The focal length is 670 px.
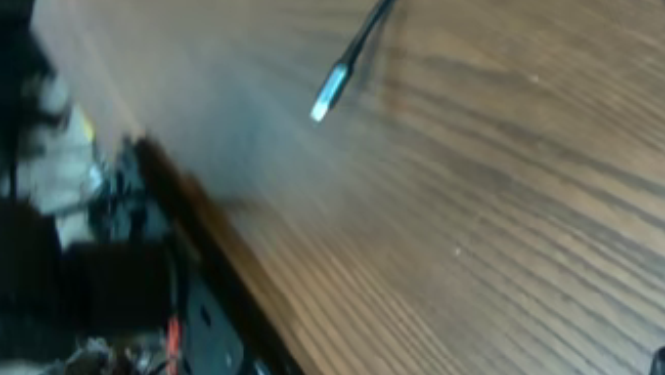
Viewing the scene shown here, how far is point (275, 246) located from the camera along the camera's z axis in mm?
409

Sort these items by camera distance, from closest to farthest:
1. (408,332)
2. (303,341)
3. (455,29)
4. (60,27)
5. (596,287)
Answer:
(596,287)
(455,29)
(408,332)
(303,341)
(60,27)

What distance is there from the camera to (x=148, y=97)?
566mm

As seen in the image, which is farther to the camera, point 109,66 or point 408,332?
point 109,66

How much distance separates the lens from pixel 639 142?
225 mm

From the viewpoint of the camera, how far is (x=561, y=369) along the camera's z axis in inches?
9.88

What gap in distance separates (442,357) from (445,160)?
88mm

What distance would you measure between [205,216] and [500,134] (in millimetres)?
263

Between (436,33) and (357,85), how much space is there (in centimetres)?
6.0

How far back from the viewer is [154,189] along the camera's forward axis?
493 mm

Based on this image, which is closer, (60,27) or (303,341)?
(303,341)

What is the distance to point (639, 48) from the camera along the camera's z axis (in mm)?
225

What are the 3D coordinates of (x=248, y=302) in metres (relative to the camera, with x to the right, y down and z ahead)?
(-0.050, 0.070, 0.424)

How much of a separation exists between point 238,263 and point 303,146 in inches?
3.97

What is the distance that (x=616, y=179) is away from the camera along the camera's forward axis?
23.2 cm

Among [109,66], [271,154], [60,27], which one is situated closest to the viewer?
[271,154]

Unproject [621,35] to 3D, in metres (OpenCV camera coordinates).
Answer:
(0.106, -0.055, 0.230)

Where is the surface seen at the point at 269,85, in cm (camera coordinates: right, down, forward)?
(-3.8, -6.5, 41.8)

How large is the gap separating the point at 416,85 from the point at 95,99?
1.468 ft

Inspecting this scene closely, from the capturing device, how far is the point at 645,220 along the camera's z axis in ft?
0.73

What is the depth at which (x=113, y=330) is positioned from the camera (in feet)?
1.31

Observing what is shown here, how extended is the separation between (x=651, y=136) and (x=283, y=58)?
0.789 feet

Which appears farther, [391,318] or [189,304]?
[189,304]
